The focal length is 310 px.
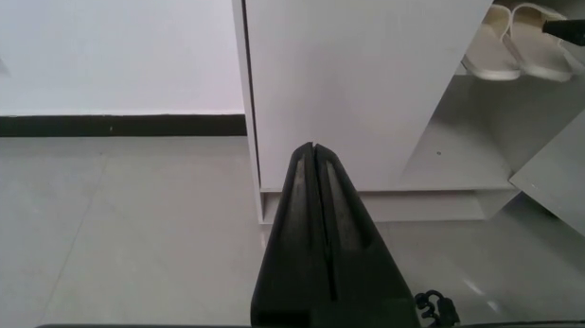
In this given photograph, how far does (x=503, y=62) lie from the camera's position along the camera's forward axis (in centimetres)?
41.7

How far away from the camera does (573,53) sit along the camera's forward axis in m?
0.431

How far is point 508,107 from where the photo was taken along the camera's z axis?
0.584 meters

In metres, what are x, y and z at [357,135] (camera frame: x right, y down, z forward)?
(0.091, -0.040, 0.440)

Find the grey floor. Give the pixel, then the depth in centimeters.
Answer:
(119,230), 62.9 centimeters

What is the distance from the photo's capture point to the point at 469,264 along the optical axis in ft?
2.044

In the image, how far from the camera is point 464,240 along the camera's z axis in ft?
2.141

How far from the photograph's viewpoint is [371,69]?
0.356m

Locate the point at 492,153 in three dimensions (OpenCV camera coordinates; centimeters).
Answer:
(39.1, -2.0, 60.6)

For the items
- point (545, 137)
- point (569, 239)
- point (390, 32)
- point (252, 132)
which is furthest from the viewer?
point (569, 239)

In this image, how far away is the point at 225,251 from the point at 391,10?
0.504 meters

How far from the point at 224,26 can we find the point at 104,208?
45.7 cm

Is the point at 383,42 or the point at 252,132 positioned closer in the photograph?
the point at 383,42

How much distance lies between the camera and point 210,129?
2.523ft

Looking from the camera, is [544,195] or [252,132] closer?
[252,132]

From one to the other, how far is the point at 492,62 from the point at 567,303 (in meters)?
0.504

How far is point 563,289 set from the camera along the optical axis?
1.973 feet

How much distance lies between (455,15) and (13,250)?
83.6 centimetres
